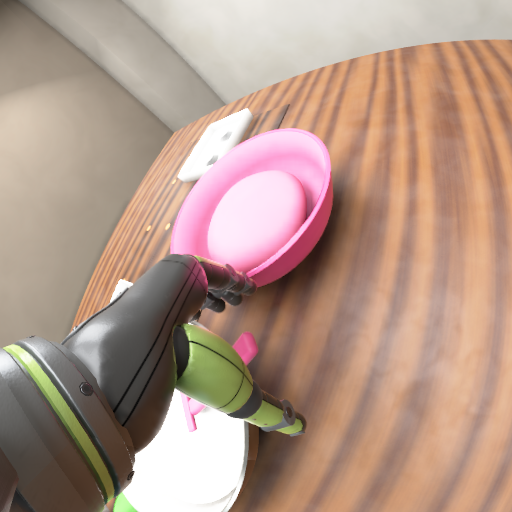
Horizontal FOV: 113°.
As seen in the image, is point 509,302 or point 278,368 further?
point 278,368

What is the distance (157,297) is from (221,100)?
2.14 m

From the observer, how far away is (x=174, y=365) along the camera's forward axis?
0.08 m

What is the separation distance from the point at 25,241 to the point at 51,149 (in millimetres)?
550

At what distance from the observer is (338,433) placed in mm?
192

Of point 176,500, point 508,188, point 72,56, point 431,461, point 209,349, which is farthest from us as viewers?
point 72,56

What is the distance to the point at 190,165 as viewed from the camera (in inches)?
24.85

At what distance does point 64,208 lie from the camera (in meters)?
1.21

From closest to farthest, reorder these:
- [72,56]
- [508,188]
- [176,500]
[508,188] → [176,500] → [72,56]

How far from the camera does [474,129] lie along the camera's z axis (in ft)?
0.76

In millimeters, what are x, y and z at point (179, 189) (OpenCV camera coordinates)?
(-193, -168, 624)

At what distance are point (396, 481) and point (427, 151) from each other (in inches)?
14.40

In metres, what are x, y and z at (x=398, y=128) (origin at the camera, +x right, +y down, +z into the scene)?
(0.210, -0.188, 0.312)

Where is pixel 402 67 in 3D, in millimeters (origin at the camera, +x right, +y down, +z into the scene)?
(295, -380, 368)

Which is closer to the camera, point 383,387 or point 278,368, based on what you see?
point 383,387

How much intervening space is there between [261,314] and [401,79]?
0.48 meters

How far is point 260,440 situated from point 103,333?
0.785 feet

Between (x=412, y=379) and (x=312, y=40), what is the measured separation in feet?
5.55

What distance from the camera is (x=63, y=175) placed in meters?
1.18

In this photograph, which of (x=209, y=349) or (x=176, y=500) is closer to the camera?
(x=209, y=349)

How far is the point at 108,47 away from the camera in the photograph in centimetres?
106.3

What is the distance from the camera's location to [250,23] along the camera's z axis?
113.3cm

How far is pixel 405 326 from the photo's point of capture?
8.10 inches
